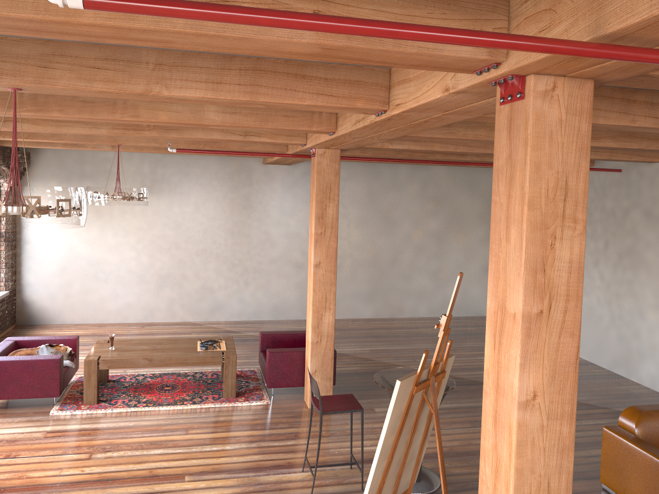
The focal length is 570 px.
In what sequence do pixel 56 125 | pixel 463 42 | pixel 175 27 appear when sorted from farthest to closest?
pixel 56 125 > pixel 175 27 > pixel 463 42

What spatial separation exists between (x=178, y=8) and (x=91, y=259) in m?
9.99

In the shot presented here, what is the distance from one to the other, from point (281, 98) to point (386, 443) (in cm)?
214

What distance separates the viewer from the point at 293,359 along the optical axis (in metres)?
7.03

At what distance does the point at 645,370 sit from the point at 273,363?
523 centimetres

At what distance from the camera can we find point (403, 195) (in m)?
11.8

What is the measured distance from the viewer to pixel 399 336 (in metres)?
10.3

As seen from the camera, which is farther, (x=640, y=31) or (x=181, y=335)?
(x=181, y=335)

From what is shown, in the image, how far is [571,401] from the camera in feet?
8.02

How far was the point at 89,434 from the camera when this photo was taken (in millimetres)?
5882

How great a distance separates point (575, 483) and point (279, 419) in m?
3.06

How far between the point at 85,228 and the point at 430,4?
965cm

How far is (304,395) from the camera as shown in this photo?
23.0ft

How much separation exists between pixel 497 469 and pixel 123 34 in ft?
7.77

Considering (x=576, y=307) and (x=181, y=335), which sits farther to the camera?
(x=181, y=335)

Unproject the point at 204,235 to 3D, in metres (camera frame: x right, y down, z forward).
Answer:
(-2.40, 0.28, 10.97)

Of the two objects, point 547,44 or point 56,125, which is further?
point 56,125

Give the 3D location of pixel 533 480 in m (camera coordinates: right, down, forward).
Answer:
(0.87, 1.10, 2.42)

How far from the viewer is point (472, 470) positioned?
5.37 meters

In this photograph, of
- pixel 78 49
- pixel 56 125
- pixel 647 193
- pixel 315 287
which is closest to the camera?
pixel 78 49

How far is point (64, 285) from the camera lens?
411 inches

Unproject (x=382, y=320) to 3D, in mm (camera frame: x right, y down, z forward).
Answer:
(1082, 2038, 11617)

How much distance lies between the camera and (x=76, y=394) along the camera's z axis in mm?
6936
